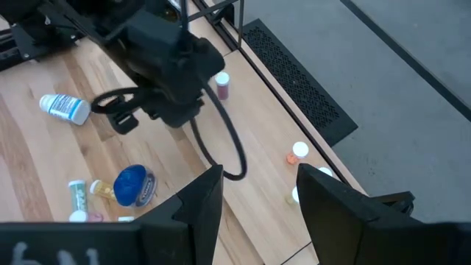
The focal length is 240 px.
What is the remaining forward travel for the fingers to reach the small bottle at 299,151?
26.9 cm
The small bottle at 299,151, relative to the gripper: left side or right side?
right
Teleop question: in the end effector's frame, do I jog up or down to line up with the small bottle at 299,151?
down
